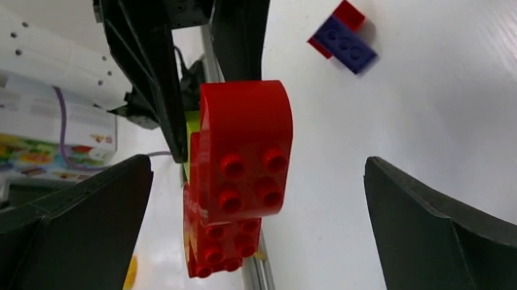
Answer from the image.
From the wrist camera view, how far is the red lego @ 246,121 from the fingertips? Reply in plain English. The straight-line distance between the gripper tips and the red lego @ 246,121 is 0.021 metres.
